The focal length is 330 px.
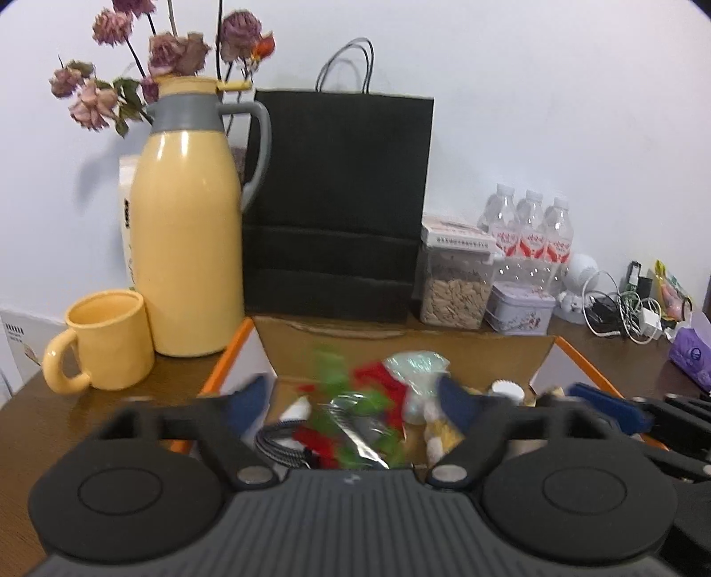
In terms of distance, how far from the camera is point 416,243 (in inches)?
17.65

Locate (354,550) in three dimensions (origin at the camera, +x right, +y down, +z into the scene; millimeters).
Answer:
(0, 40, 41)

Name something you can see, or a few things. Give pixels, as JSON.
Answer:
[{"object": "red-and-green foil flower", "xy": [355, 412]}]

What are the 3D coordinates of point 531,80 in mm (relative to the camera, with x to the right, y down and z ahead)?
(332, -403, 455)

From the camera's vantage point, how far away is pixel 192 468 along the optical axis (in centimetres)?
5.7

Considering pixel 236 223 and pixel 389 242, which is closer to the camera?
pixel 236 223

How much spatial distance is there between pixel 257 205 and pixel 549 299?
0.473 meters

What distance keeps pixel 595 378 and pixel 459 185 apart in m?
0.400

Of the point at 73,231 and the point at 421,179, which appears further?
the point at 73,231

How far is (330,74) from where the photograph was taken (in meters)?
0.464

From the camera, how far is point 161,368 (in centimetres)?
32.1

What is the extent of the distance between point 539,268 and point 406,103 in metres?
0.370

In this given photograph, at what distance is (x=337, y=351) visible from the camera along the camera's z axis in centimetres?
31.5

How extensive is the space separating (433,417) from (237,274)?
0.895ft

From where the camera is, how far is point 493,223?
20.65 inches

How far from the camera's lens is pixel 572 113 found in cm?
47.3

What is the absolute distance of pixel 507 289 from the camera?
49.7 cm

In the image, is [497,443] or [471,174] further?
[471,174]
